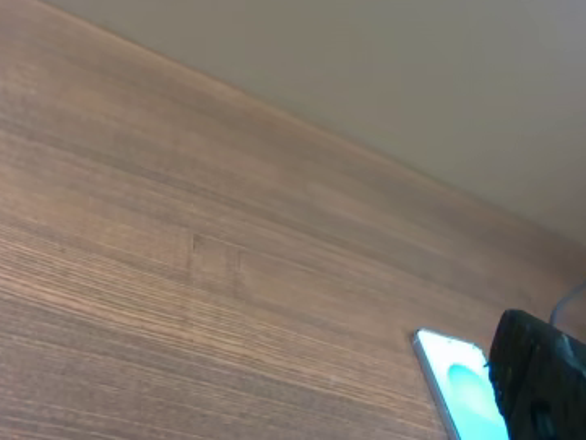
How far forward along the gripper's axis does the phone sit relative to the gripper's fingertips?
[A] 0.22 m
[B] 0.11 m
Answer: [A] 0.22 m
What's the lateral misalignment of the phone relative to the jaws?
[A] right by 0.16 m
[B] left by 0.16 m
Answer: [A] right by 0.16 m
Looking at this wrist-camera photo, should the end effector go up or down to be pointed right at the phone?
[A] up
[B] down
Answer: [B] down
